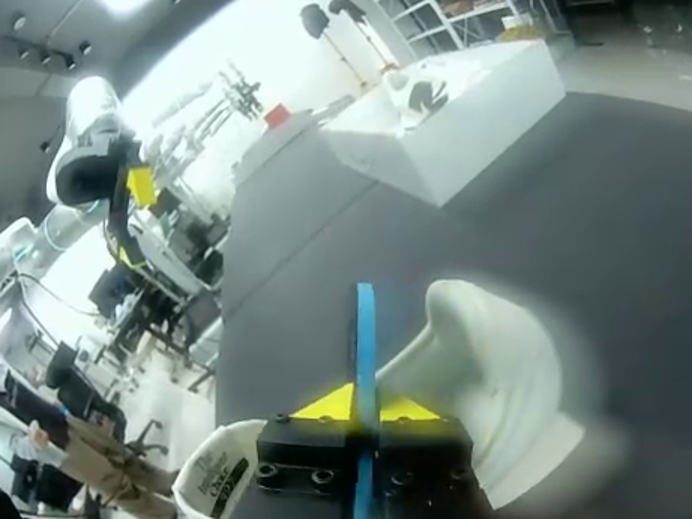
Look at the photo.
how far away is the spot at (x=416, y=461) from the spot at (x=192, y=282)
Answer in m. A rough figure will do. Answer in JSON.
Answer:
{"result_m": 2.2}
Say how much deeper the spot at (x=192, y=282) sits than the spot at (x=308, y=273). Answer in m. A rough figure will do. Answer in JSON.
Answer:
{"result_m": 1.5}
how far away is the spot at (x=132, y=324) from the camera in this shot
Answer in m. A rough figure will do. Answer in JSON.
Answer:
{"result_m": 1.7}
I'm trying to tell which is farther from the camera, the spot at (x=110, y=360) or the spot at (x=416, y=461). Answer in JSON.
Answer:
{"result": "spot at (x=110, y=360)"}
Where along the depth axis is the spot at (x=439, y=11), counting from the camera in m? A rough figure will do. Answer in JSON.
Answer:
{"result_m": 2.9}
